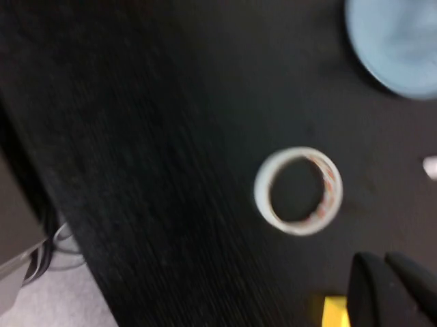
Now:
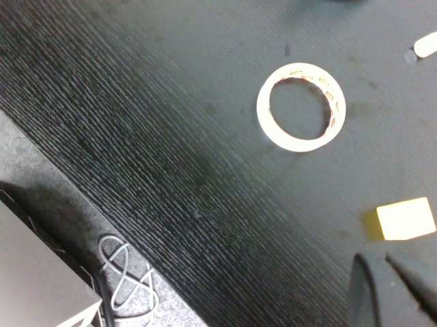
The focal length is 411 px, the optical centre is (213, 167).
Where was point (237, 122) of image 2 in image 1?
[234, 185]
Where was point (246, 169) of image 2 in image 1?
[225, 232]
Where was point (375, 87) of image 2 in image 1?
[373, 190]
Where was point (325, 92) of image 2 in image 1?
[326, 182]
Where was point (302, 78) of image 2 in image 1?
[312, 163]
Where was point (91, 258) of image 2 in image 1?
hidden
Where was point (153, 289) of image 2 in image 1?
hidden
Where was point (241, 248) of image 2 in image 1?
[192, 304]
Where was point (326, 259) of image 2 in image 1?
out of view
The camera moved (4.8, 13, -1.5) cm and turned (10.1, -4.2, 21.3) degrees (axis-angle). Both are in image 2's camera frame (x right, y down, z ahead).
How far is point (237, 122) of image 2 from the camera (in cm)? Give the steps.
In image 1: (234, 185)
Lens distortion: small
Without the rotation = (234, 185) rotated by (-10.1, 4.2, -21.3) degrees = (283, 243)
Parallax in y = 243 − 122 = 121 px
Pixels from centre = 243 − 167 = 76 px
Depth = (focal length × move down − pixels from centre × move ahead) ÷ parallax = (411 × 13 − 76 × (-1.5)) ÷ 121 = (5343 − (-114)) ÷ 121 = 5457 ÷ 121 = 45.1 cm
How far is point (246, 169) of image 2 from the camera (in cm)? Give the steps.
In image 1: (225, 232)
Lens distortion: small
Without the rotation = (225, 232) rotated by (-10.1, 4.2, -21.3) degrees = (294, 293)
Parallax in y = 293 − 169 = 124 px
Pixels from centre = 293 − 167 = 126 px
Depth = (focal length × move down − pixels from centre × move ahead) ÷ parallax = (411 × 13 − 126 × (-1.5)) ÷ 124 = (5343 − (-189)) ÷ 124 = 5532 ÷ 124 = 44.6 cm
